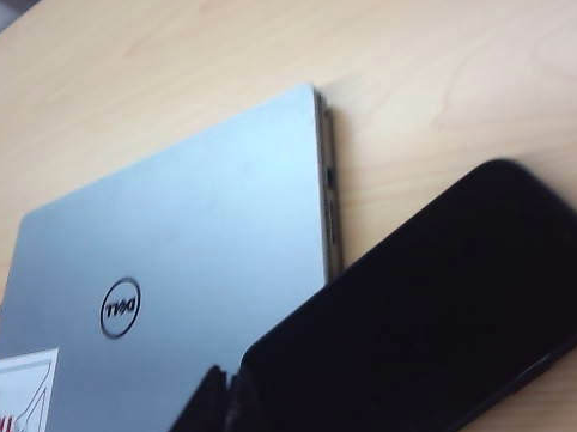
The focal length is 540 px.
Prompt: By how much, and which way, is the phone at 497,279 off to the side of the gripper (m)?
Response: Should be 0.096 m right.

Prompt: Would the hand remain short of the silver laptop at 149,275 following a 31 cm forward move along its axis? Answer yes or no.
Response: No.

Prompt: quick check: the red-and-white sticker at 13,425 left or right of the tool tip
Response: My answer: left.

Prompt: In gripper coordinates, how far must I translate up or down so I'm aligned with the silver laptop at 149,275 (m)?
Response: The gripper should go 0.157 m down.

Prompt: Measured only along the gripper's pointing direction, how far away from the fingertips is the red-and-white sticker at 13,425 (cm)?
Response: 17.0 cm.

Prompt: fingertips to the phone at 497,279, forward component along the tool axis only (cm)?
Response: Looks like 11.1 cm.

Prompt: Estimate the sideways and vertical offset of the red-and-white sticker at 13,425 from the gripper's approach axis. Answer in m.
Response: Move 0.183 m left and 0.266 m down.

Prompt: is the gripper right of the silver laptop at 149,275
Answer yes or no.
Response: Yes.

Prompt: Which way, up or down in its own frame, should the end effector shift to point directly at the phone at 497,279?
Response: Move down.

